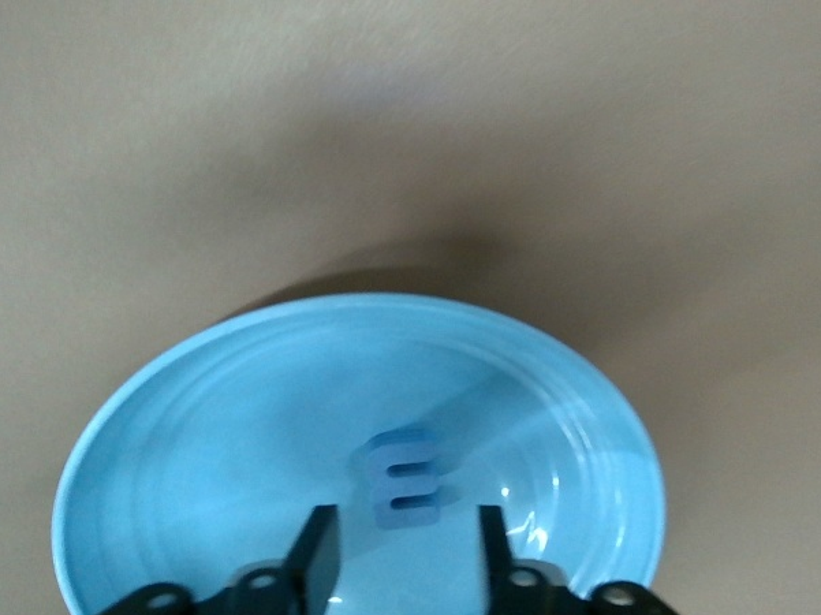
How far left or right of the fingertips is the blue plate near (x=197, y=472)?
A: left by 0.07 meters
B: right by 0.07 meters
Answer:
A
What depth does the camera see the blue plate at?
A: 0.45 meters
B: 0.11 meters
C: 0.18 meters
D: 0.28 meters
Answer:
C
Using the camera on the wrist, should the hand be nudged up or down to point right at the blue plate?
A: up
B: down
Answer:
A
